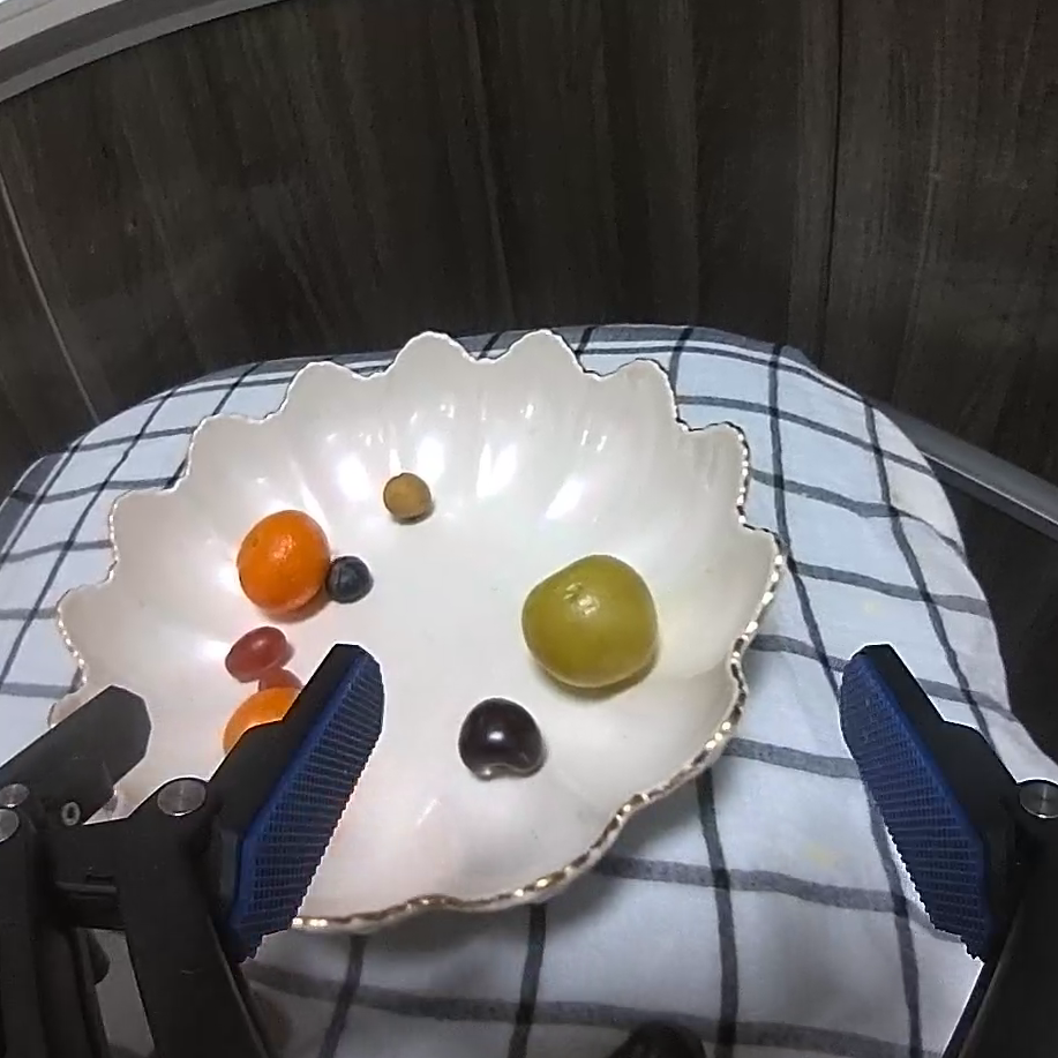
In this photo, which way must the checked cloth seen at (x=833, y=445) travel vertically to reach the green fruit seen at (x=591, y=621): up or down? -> down
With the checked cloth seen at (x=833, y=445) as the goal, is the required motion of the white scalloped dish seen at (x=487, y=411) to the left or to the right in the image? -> right
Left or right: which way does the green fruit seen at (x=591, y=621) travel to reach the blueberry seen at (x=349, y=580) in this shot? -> left
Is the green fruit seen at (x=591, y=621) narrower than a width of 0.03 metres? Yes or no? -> No.
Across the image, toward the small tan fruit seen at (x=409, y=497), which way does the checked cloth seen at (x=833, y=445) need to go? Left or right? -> left
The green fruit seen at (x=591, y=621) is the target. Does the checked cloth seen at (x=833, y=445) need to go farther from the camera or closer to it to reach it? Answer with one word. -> closer
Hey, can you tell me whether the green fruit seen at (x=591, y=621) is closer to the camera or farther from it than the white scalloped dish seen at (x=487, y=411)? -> closer
